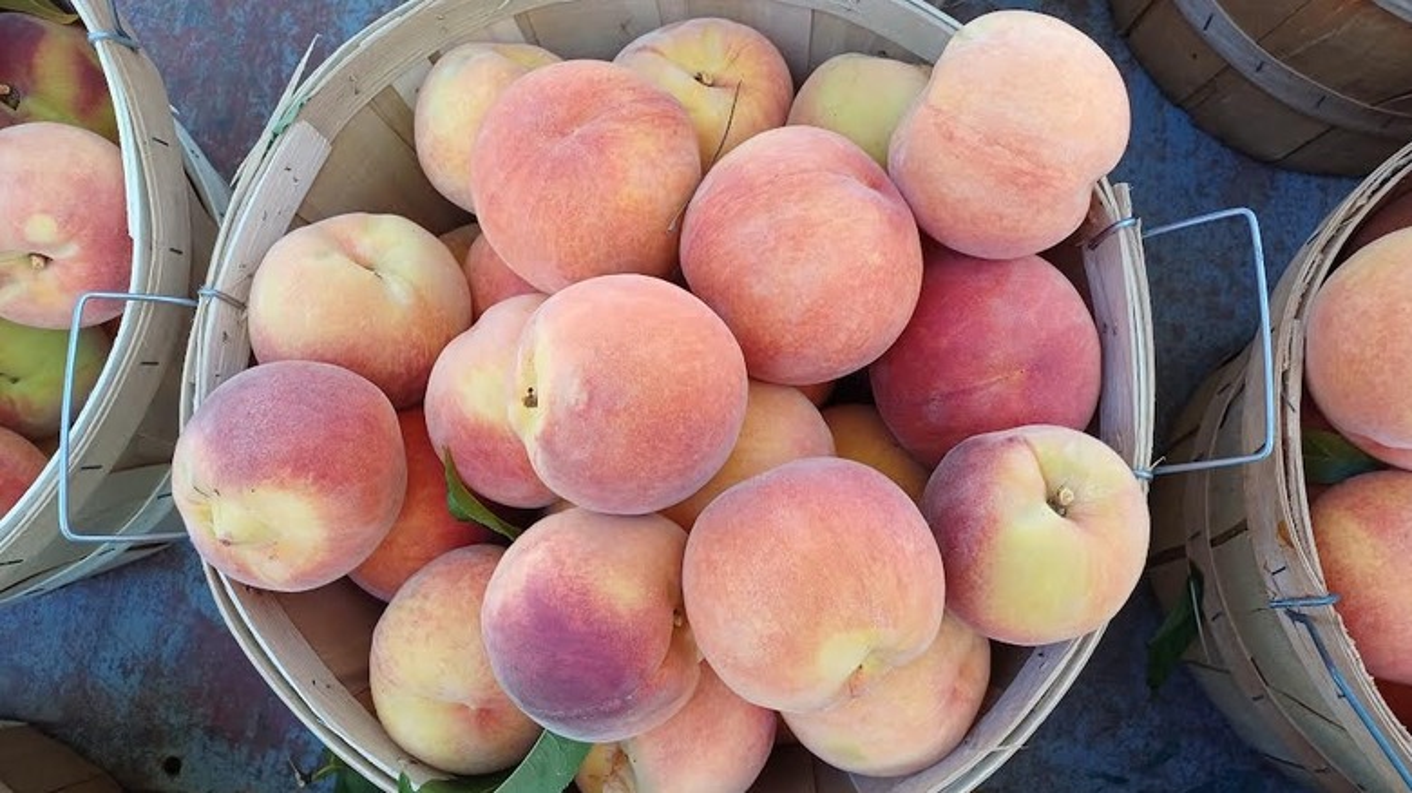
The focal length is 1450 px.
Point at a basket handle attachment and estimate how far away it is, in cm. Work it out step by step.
Pixel: (1262, 334)
Edge pixels: (1211, 214), (1237, 464)
Apparent size = √((1237 - 1211)² + (464 - 214)²) = 251 px
True size ≈ 8.2 cm
Distance = focal length · true size / apparent size = 1450 · 8.2 / 251 = 47.4 cm
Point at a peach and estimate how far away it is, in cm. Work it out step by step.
Pixel: (811, 583)
Edge pixels: (692, 627), (933, 540)
Apparent size = √((933 - 692)² + (627 - 540)²) = 256 px
True size ≈ 7.6 cm
Distance = focal length · true size / apparent size = 1450 · 7.6 / 256 = 43.0 cm
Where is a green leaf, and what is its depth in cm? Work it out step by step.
Pixel: (1175, 632)
Edge pixels: (1152, 690), (1199, 571)
Apparent size = √((1199 - 1152)² + (690 - 571)²) = 128 px
True size ≈ 5.5 cm
Distance = focal length · true size / apparent size = 1450 · 5.5 / 128 = 62.3 cm
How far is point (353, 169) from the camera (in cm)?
59.5
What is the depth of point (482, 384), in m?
0.50
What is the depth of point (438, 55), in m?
0.58
